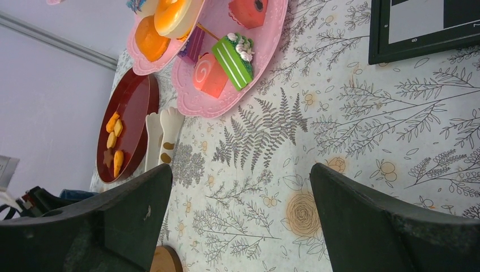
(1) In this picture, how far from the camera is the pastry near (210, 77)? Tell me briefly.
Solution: The distance from the camera to the pastry near (210, 77) is 357 millimetres.
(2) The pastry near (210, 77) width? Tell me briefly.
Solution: Width-wise, the pastry near (210, 77) comes in at 55 millimetres.
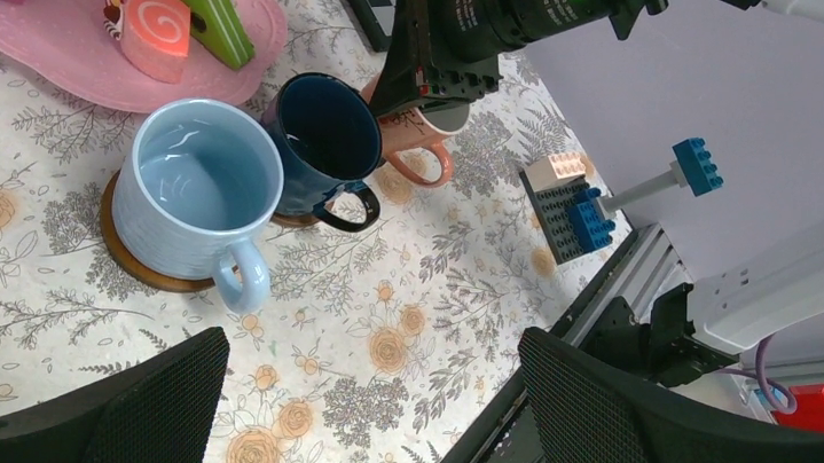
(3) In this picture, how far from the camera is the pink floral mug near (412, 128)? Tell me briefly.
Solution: The distance from the camera to the pink floral mug near (412, 128) is 418 millimetres.
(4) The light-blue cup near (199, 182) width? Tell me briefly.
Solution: Width-wise, the light-blue cup near (199, 182) comes in at 86 millimetres.
